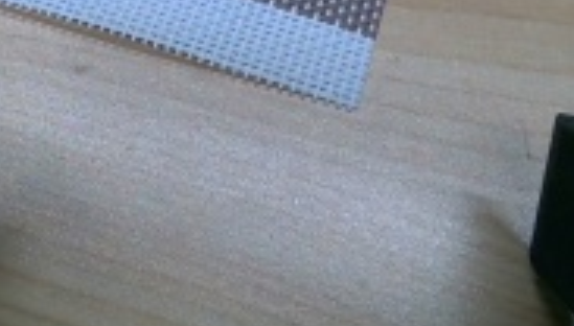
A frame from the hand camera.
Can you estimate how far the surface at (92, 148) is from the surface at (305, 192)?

Roughly 3.4 cm.

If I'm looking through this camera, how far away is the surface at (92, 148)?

About 10.6 cm.

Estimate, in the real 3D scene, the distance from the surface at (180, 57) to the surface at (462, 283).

I get 5.7 cm.

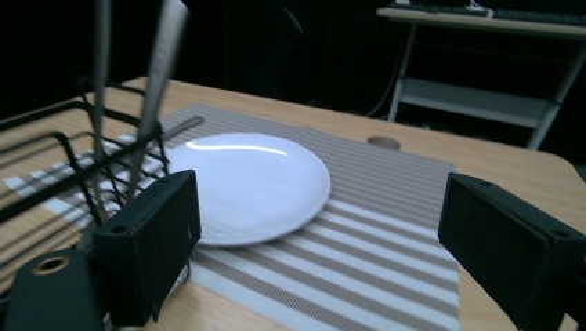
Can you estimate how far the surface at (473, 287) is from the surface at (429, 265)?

Roughly 3.5 cm.

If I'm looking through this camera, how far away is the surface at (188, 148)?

About 37.8 cm.

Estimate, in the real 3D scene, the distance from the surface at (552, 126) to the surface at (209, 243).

I get 208.4 cm.

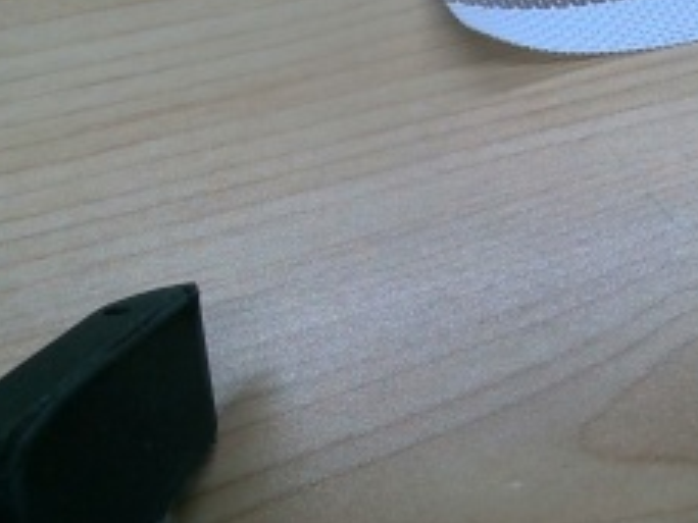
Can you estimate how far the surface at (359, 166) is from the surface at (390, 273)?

Roughly 2.2 cm.

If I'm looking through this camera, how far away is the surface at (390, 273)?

About 10.9 cm.

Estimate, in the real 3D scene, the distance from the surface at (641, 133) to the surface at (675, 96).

I get 1.1 cm.

